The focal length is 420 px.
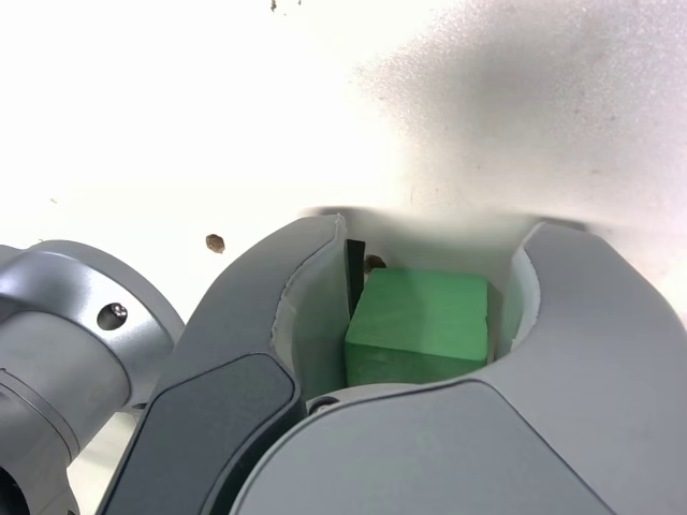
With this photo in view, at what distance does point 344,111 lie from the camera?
0.413 ft

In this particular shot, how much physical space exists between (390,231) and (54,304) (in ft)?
0.490

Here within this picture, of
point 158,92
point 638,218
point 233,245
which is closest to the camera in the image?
point 638,218

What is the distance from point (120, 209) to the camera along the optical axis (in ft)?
0.564

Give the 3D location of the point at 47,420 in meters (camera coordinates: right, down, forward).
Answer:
(-0.111, 0.062, 0.158)

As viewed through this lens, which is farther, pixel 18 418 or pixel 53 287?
pixel 53 287

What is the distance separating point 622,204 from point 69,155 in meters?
0.195

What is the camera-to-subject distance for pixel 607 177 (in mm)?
115

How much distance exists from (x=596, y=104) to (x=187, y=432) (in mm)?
120

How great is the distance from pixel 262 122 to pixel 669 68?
0.360ft

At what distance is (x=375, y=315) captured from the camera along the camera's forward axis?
12.3 centimetres

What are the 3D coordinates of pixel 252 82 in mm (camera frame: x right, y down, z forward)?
(-27, -55, 129)

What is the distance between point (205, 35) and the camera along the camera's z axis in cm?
12.6

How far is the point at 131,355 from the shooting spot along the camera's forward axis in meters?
0.189

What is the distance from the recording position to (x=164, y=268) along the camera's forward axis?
183 millimetres

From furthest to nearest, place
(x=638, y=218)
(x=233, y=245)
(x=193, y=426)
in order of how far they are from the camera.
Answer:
(x=233, y=245)
(x=638, y=218)
(x=193, y=426)

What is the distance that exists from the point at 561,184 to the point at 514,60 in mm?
37

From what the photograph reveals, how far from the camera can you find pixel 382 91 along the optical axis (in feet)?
0.394

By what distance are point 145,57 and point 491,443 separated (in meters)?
0.146

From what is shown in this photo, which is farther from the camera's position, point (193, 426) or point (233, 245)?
point (233, 245)

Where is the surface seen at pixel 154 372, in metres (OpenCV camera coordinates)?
(-0.088, 0.054, 0.197)

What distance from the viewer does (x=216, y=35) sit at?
12.5 centimetres

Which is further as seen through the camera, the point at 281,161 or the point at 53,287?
the point at 53,287
